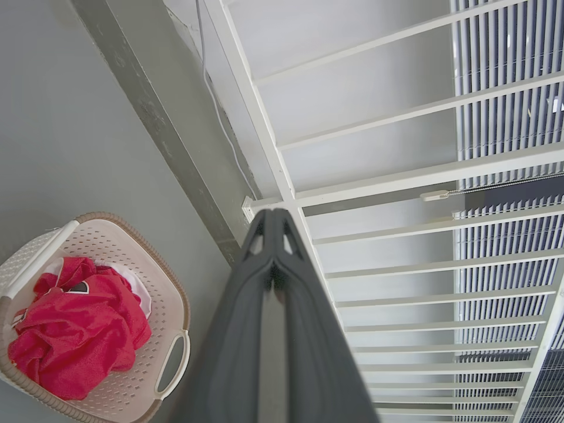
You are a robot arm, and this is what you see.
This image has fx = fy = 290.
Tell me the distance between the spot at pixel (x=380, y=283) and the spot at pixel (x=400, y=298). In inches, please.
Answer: about 3.9 in
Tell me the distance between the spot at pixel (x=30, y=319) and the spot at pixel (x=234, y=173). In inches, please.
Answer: about 27.7 in
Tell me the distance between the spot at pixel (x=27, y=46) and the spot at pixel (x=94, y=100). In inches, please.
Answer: about 5.5 in
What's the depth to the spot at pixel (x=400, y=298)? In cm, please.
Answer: about 121.6 cm
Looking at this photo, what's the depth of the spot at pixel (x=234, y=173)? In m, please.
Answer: about 0.975 m
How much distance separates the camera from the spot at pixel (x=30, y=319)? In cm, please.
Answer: about 34.6 cm
